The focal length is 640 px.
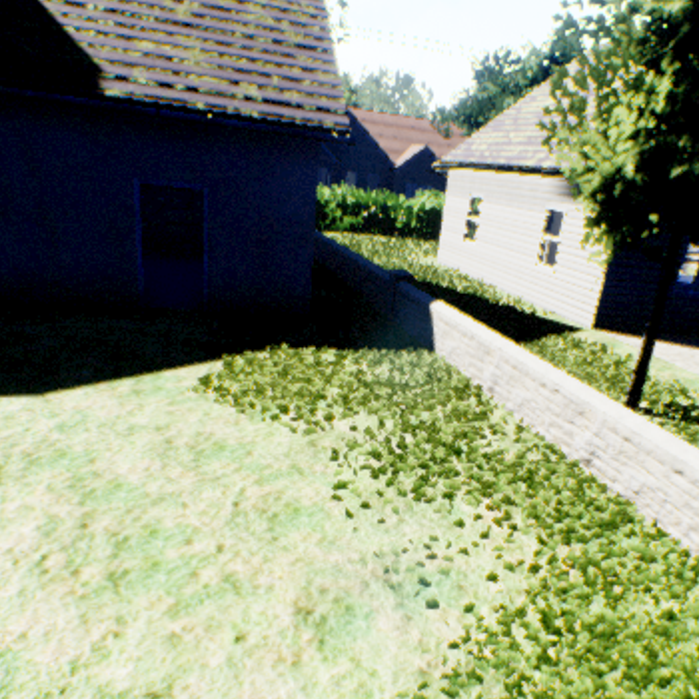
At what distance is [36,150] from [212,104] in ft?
9.72

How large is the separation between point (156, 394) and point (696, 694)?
669 cm

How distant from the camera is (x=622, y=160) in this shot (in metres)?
8.10

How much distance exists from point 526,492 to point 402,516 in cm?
142

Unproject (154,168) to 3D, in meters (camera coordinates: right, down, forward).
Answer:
(-3.32, -3.00, 12.12)

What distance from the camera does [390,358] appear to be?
34.9ft

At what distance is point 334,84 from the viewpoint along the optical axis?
13141 millimetres

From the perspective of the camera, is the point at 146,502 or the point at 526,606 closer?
the point at 526,606

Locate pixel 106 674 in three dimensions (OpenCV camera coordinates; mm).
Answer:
(-1411, 1910, 3601)

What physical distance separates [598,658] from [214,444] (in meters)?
4.41

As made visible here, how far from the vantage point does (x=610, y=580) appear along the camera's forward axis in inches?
188

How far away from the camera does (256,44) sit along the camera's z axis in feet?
43.4

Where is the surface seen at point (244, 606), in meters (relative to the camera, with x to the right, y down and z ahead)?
(-0.72, 1.80, 4.28)

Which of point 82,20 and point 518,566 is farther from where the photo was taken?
point 82,20

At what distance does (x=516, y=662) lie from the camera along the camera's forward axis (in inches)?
152

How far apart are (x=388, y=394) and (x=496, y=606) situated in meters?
4.71

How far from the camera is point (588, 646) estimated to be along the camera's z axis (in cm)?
402

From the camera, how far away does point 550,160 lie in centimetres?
1731

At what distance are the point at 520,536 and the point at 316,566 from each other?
6.31 ft

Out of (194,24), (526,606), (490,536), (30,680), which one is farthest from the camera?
(194,24)

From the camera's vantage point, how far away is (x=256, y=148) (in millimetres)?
12425

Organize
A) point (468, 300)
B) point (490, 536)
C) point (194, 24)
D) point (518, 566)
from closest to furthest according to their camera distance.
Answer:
point (518, 566) → point (490, 536) → point (194, 24) → point (468, 300)

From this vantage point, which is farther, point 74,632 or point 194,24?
point 194,24
